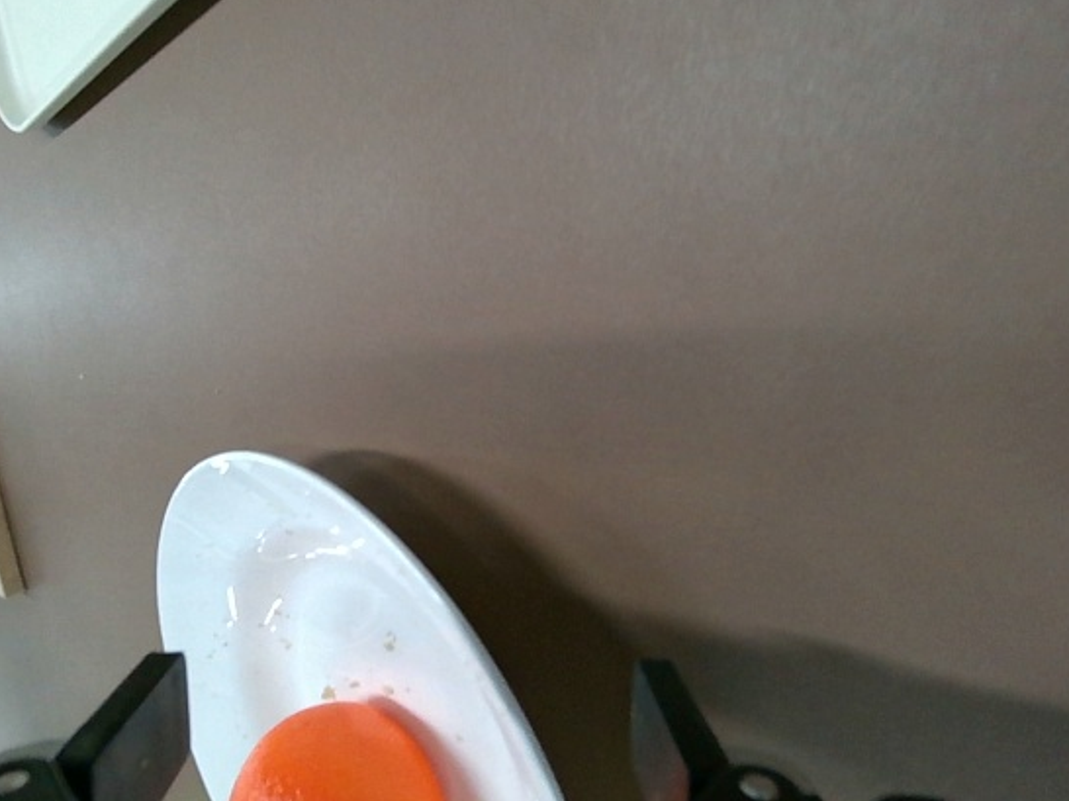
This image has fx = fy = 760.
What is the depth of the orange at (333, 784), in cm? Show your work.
Real span ≈ 6.7 cm
Endpoints: (235, 784), (443, 784)
Span in pixels = 443 - 235 = 208 px
Distance from the camera = focal length * real span / span in pixels = 760 * 6.7 / 208 = 24.5 cm
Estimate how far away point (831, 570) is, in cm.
15.4
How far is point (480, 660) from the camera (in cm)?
17.6
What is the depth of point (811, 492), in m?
0.153
